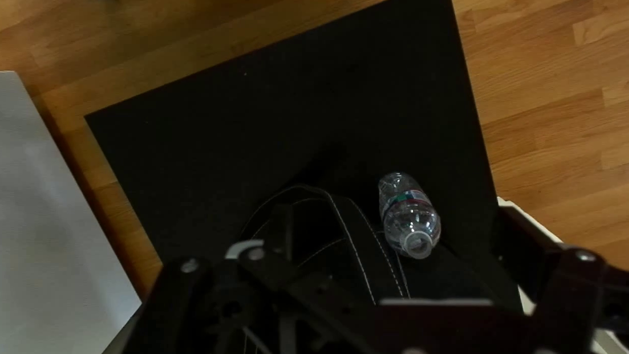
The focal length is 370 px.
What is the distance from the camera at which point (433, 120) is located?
21.01 inches

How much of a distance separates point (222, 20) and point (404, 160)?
63.4 cm

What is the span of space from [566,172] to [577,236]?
0.687 feet

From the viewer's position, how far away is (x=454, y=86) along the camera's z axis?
0.516 m

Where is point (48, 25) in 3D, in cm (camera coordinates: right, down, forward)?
(-67.3, -38.4, 95.5)

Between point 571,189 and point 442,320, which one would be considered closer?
point 442,320

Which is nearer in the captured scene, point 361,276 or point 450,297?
point 361,276

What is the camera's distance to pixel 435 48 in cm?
50.1

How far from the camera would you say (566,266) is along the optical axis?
108 millimetres

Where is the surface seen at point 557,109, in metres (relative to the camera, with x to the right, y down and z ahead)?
(0.615, -0.171, 0.932)

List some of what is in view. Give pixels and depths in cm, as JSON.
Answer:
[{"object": "bag", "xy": [356, 243], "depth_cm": 36.6}]

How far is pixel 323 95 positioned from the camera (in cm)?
53.0

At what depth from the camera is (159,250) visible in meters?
0.621

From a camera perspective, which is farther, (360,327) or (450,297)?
(450,297)

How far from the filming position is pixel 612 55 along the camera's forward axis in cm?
88.5

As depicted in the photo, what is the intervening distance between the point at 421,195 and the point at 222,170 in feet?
0.974

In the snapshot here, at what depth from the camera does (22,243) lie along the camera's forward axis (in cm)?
83.3

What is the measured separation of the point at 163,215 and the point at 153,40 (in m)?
0.563
